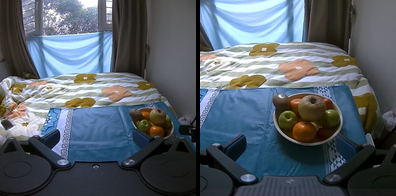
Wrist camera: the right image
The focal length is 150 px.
Measured across, the big yellow-brown apple located at (312, 107) comes to 7.2 cm.
Comparing the bed located at (269, 66) and the fruit bowl located at (340, 122), the smaller distance from the camera belongs to the fruit bowl.
Measured point to point, the kiwi located at (281, 102) and the big yellow-brown apple located at (312, 107) are 9.5 cm apart.
Checking the kiwi located at (281, 102) against the orange located at (304, 131), the farther from the camera turns out to be the kiwi.
The camera sees the green apple located at (287, 120) at a depth of 37.8 cm.
The 3D distance between the fruit bowl located at (340, 122) and the bed located at (269, 66) comes to 80.4 cm.
